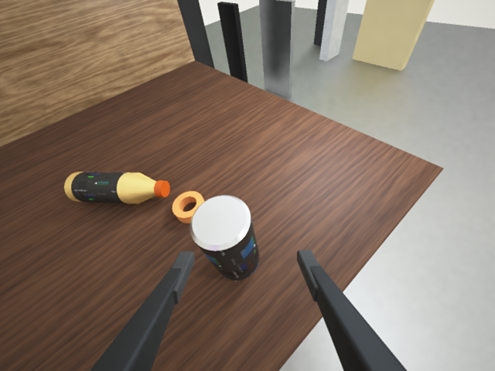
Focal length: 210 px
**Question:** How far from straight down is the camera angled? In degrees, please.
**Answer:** 39

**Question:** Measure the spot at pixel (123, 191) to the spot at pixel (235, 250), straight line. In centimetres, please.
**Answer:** 26

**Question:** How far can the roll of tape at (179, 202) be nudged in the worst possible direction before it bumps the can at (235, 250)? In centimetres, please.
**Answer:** 7

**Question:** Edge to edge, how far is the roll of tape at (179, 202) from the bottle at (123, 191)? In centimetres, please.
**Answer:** 2

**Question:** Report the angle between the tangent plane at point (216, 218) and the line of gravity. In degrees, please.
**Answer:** 90

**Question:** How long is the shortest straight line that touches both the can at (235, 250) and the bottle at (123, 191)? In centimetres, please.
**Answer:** 14

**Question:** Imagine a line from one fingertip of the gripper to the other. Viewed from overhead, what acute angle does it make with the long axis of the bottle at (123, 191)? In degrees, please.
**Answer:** 8

